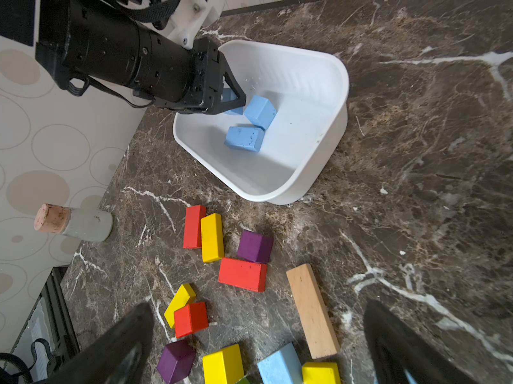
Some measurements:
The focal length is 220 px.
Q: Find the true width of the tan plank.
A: Approx. 2.7cm
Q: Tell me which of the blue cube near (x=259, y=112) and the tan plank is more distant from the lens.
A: The blue cube
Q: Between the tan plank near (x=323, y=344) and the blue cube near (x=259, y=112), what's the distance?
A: Approx. 25.7cm
